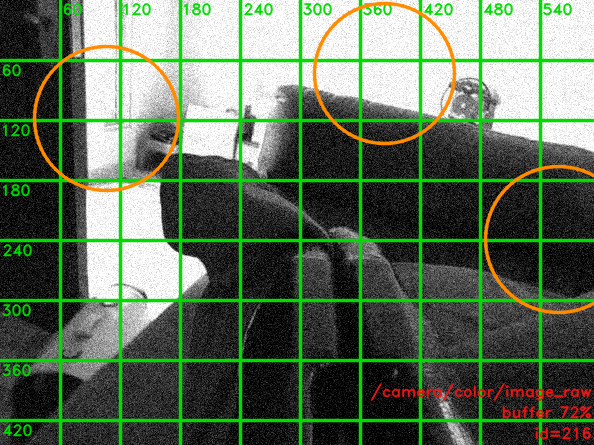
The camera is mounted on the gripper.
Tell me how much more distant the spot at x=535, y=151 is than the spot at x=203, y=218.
58.0 cm
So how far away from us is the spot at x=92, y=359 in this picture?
84.6 cm
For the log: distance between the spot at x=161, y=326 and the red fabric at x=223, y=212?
50.7 cm
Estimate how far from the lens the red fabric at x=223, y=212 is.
10.1 cm
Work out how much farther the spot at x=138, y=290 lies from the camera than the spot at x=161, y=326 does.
55.0 cm
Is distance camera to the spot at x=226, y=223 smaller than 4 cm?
no
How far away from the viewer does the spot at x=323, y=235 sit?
8.4 cm
